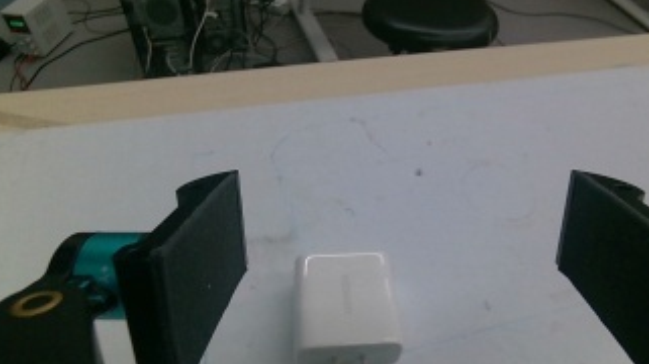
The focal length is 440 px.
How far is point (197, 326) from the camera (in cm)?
7.7
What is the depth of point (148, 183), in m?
0.274
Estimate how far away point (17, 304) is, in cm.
6.2
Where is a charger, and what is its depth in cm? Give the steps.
Location: (346, 324)
Opposite edges: (296, 322), (397, 322)
Size in pixels = 397 - 296 = 101 px
Actual size ≈ 4.4 cm
Distance from the camera = focal length × actual size / size in pixels = 440 × 4.4 / 101 = 19.2 cm
